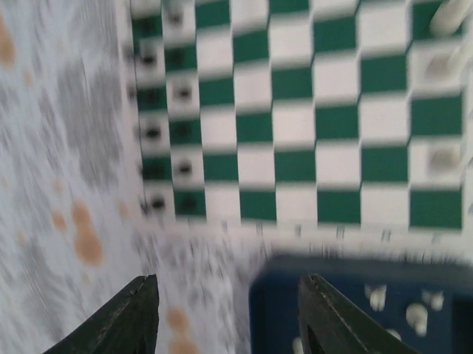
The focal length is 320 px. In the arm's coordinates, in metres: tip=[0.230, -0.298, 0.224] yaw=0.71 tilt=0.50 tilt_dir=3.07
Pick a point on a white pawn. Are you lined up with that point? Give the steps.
White pawn: at (447, 27)
Spot straight below the gripper: (311, 192)
Gap right in the image ≈ 0.099 m
Gap up in the image ≈ 0.129 m
Image right, in the arm's axes = (cos(yaw), sin(yaw)) = (cos(0.71), sin(0.71)) = (0.758, 0.652)
Image up, in the arm's axes = (-sin(yaw), cos(yaw)) = (-0.652, 0.758)
Move = gap right * image right + gap up * image up = 0.099 * (0.758, 0.652) + 0.129 * (-0.652, 0.758) = (-0.009, 0.162) m
Goal = tip + move = (0.230, -0.298) + (-0.009, 0.162) = (0.221, -0.136) m
Length of the move = sqrt((-0.009)^2 + 0.162^2) = 0.162 m
Lined up (within 0.02 m)? 0.162 >= 0.02, so no
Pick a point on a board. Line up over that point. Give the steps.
Board: at (312, 139)
Spot straight below the gripper: (311, 192)
Gap right in the image ≈ 0.001 m
Gap up in the image ≈ 0.048 m
Image right, in the arm's axes = (cos(yaw), sin(yaw)) = (cos(0.71), sin(0.71)) = (0.758, 0.652)
Image up, in the arm's axes = (-sin(yaw), cos(yaw)) = (-0.652, 0.758)
Move = gap right * image right + gap up * image up = 0.001 * (0.758, 0.652) + 0.048 * (-0.652, 0.758) = (-0.031, 0.037) m
Goal = tip + move = (0.230, -0.298) + (-0.031, 0.037) = (0.199, -0.261) m
Length of the move = sqrt((-0.031)^2 + 0.037^2) = 0.048 m
Already lined up (within 0.02 m)? 0.048 >= 0.02, so no
